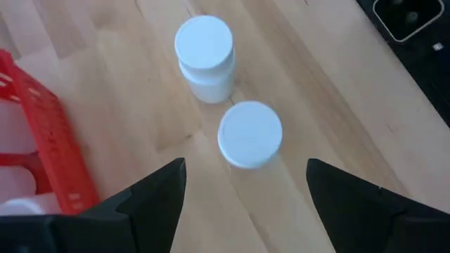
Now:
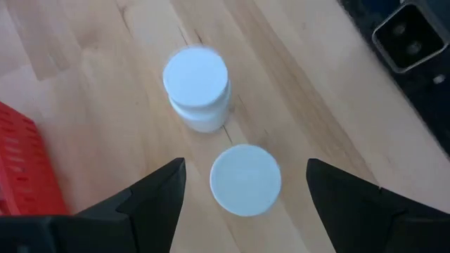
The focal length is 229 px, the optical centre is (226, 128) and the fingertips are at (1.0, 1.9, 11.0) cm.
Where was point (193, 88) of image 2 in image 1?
[201, 51]
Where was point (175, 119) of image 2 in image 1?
[185, 91]
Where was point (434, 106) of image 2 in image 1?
[433, 73]
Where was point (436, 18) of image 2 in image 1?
out of view
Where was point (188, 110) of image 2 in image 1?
[196, 74]
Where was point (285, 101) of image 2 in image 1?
[287, 72]
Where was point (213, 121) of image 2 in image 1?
[220, 88]
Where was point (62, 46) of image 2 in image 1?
[79, 27]
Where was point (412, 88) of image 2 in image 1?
[410, 57]
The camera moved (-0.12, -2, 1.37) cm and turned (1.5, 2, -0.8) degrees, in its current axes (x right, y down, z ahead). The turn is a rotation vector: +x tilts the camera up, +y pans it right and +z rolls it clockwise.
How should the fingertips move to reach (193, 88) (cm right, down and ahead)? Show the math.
Match in image 1: (201, 51)
Lens distortion: small
With the camera's turn undone = (201, 51) rotated by (-1.5, -2, 0.8) degrees = (194, 57)
Shift in y = 57 - 88 = -31 px
Pixels from centre = 57 - 128 = -71 px
Depth = (focal length × move down - pixels from centre × move ahead) / shift = (229 × (-2) - (-71) × 1.37) / (-31) = (-458 - (-97.27)) / (-31) = -360.73 / (-31) = 11.6 cm
Right of the camera = (x - centre x) × depth / focal length = (193 - 226) × 11.6 / 229 = -1.7 cm
Down from the camera = (y - centre y) × depth / focal length = (88 - 128) × 11.6 / 229 = -2.0 cm
From the fingertips = (right, down, depth) - fingertips = (-1.7, -2.0, 11.6) - (1.0, 1.9, 11.0) = (-2.7, -3.9, 0.6) cm
If I closed now, would that point be between the fingertips? no
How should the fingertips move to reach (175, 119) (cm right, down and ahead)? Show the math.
Match in image 1: (185, 91)
Lens distortion: small
With the camera's turn undone = (185, 91) rotated by (-1.5, -2, 0.8) degrees = (177, 96)
Shift in y = 96 - 119 = -23 px
Pixels from centre = 96 - 128 = -32 px
Depth = (focal length × move down - pixels from centre × move ahead) / shift = (229 × (-2) - (-32) × 1.37) / (-23) = (-458 - (-43.84)) / (-23) = -414.16 / (-23) = 18.0 cm
Right of the camera = (x - centre x) × depth / focal length = (175 - 226) × 18.0 / 229 = -4.0 cm
Down from the camera = (y - centre y) × depth / focal length = (119 - 128) × 18.0 / 229 = -0.7 cm
From the fingertips = (right, down, depth) - fingertips = (-4.0, -0.7, 18.0) - (1.0, 1.9, 11.0) = (-5.0, -2.6, 7.0) cm
If I closed now, would that point be between the fingertips? no
